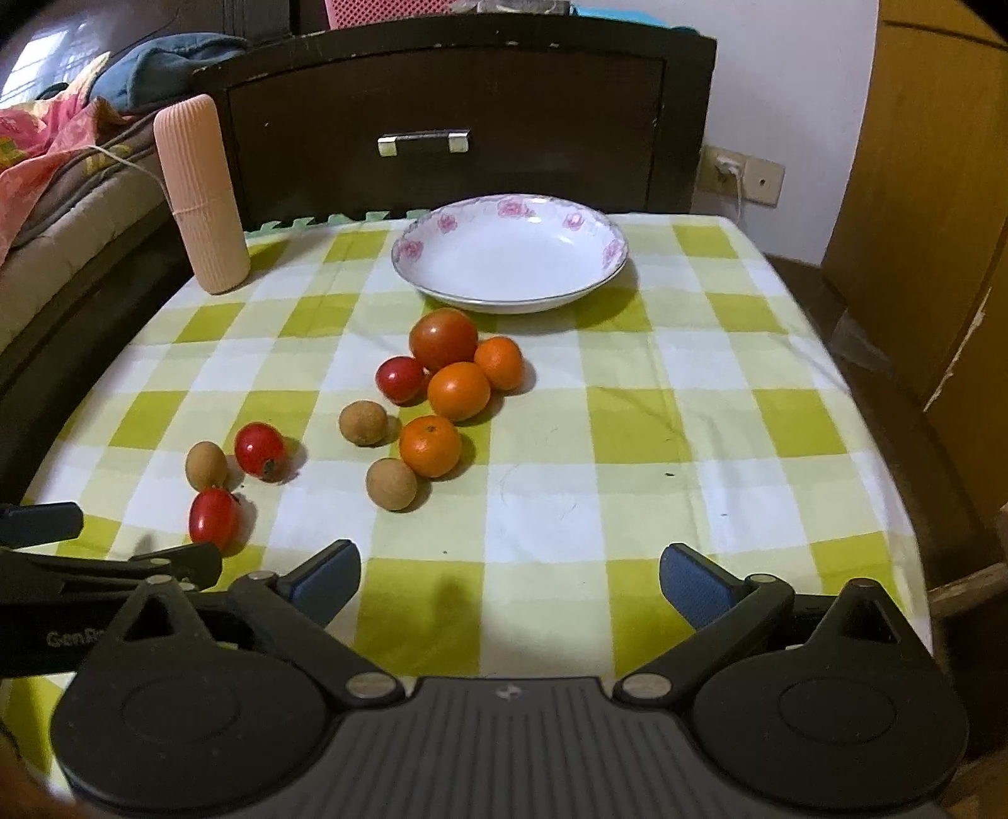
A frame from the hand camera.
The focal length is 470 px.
What's the grasp width for the cherry tomato at <400, 378>? Round it. -> 1 inch
From the camera's point of view, which is nearer: the dark wooden headboard at <467, 120> or the large tomato at <443, 337>? -> the large tomato
depth check: the cherry tomato at <400, 378> vs the empty floral dish at <511, 262>, which is farther -> the empty floral dish
